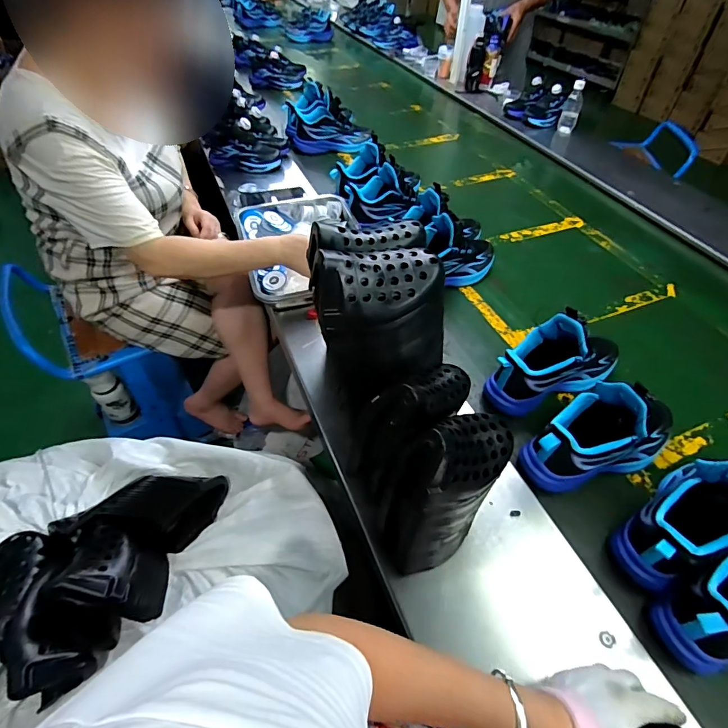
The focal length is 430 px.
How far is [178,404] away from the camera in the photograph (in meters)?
1.304

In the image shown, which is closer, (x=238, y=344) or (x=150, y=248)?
(x=150, y=248)

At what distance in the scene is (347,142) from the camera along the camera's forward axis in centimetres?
141.3

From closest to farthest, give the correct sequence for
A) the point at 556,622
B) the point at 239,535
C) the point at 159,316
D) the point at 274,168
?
the point at 556,622 → the point at 239,535 → the point at 159,316 → the point at 274,168

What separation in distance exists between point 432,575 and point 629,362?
544 mm

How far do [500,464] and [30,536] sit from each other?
1.940ft

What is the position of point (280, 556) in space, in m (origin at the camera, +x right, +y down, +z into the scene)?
(-0.106, 0.244, 0.540)

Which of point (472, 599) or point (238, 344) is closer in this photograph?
point (472, 599)

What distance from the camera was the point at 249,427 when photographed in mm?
1334

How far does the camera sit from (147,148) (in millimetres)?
860

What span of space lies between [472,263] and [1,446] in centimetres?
180.1

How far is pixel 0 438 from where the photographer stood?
159.7 centimetres

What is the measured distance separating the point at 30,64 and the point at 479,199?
1053mm

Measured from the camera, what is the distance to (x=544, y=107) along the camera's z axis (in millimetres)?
1599

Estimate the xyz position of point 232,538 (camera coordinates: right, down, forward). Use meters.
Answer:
(-0.175, 0.233, 0.568)

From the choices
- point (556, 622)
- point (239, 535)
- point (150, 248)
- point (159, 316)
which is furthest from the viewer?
point (159, 316)

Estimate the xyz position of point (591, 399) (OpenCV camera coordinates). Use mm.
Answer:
(325, 51, 609)

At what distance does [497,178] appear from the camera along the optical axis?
1318mm

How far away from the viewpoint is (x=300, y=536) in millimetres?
557

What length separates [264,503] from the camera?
1.965ft

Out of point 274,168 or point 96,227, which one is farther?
point 274,168

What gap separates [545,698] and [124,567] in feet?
1.520

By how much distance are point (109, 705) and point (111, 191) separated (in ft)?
2.425
